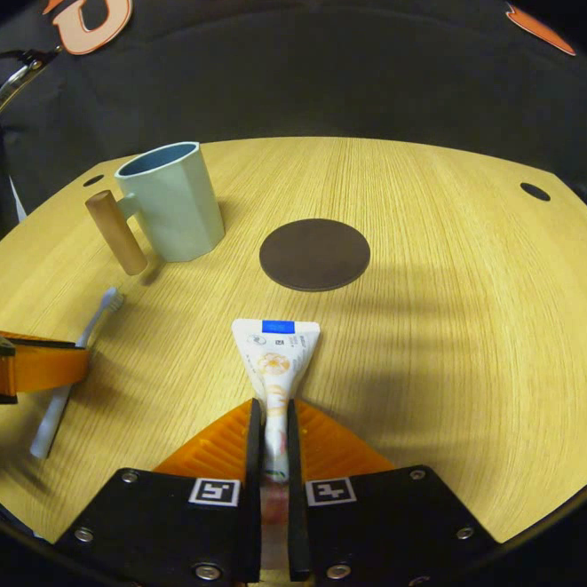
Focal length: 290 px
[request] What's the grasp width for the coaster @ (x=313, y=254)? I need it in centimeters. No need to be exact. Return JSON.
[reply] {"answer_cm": 9}
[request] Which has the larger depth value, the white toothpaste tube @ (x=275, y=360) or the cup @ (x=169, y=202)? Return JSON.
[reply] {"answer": "cup"}
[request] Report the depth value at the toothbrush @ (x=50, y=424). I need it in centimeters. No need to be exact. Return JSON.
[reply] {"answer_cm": 14}
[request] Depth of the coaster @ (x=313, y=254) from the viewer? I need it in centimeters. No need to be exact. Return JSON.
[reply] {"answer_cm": 22}
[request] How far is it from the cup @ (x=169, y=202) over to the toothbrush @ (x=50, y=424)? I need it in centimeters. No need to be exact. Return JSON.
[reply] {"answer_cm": 21}
